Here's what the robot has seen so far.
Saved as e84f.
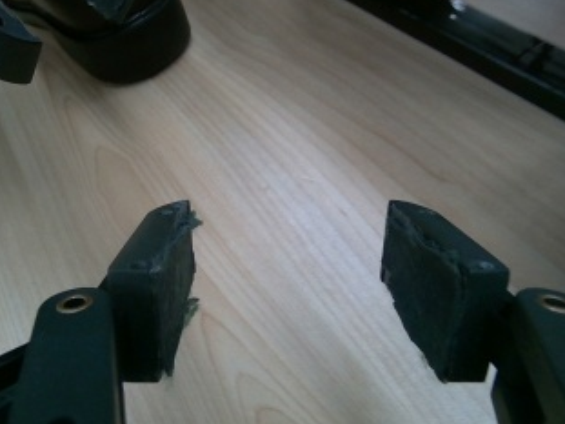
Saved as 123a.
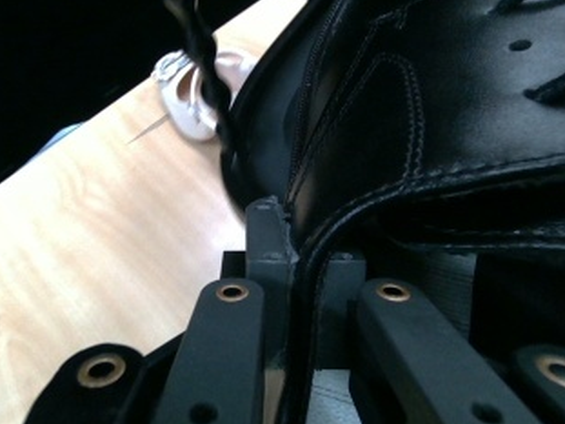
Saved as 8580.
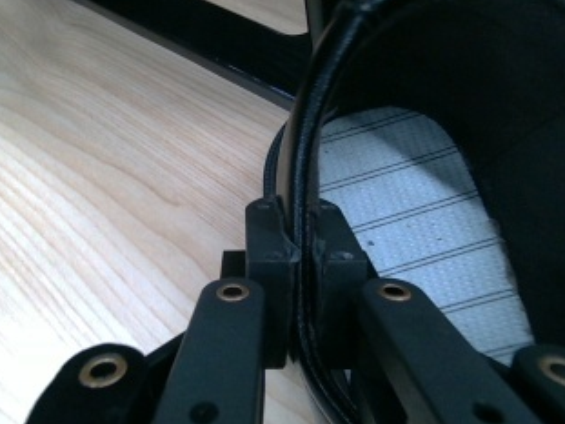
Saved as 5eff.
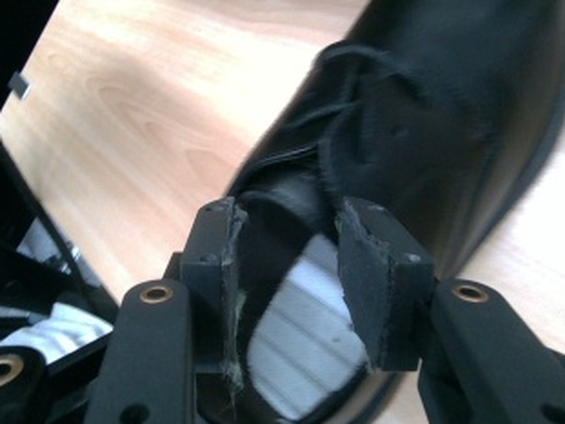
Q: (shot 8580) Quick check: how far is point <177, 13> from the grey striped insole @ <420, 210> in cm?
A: 15.9 cm
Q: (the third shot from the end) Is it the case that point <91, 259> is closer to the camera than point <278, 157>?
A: no
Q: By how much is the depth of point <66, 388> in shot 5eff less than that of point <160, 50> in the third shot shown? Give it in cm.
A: 15.1 cm
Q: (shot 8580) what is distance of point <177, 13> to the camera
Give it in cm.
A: 20.5 cm
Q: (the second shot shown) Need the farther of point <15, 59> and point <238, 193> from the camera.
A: point <15, 59>
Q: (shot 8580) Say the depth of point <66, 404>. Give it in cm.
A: 4.9 cm
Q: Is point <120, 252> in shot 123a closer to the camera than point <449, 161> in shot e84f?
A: no
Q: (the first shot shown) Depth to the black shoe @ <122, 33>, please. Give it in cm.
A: 22.9 cm
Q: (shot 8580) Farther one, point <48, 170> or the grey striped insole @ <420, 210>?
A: point <48, 170>
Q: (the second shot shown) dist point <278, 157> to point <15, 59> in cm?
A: 93.3 cm
